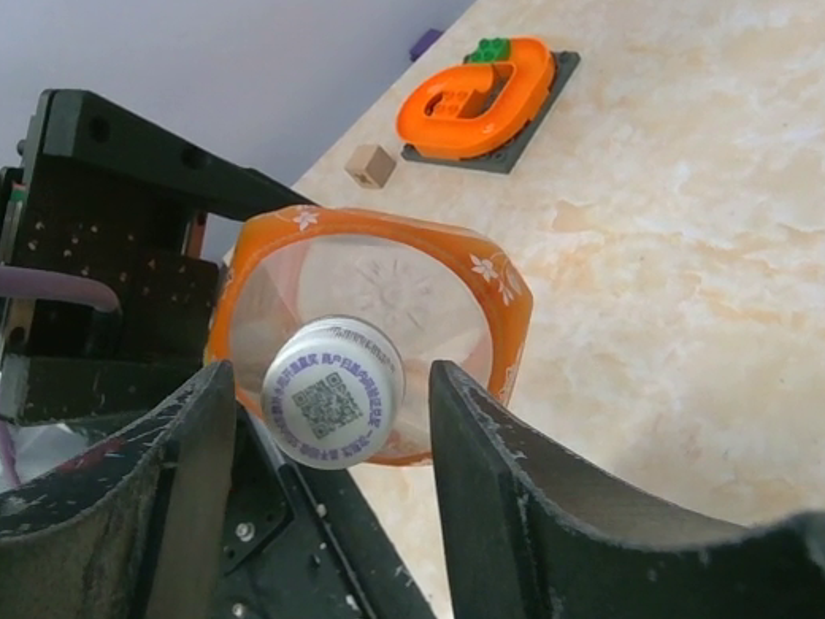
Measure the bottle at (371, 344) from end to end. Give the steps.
Actual span ≈ 9.0 cm
Edges: (216, 313), (516, 373)
Span in the image = sqrt((516 - 216)^2 + (373 - 313)^2) = 306 px
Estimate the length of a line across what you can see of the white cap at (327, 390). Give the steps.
Actual span ≈ 2.8 cm
Edges: (269, 371), (395, 413)
Span in the image = sqrt((395 - 269)^2 + (413 - 371)^2) = 133 px
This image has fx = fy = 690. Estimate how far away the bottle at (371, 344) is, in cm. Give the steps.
Distance from the camera = focal length * actual span / span in the image = 690 * 9.0 / 306 = 20.3 cm
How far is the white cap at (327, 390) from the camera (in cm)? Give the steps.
Distance from the camera = focal length * actual span / span in the image = 690 * 2.8 / 133 = 14.5 cm
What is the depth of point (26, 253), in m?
0.203
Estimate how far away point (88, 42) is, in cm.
66.6
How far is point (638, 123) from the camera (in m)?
0.511
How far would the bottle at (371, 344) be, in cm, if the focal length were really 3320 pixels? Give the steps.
Distance from the camera = focal length * actual span / span in the image = 3320 * 9.0 / 306 = 97.6 cm
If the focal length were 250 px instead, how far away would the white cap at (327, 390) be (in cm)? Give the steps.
Distance from the camera = focal length * actual span / span in the image = 250 * 2.8 / 133 = 5.3 cm
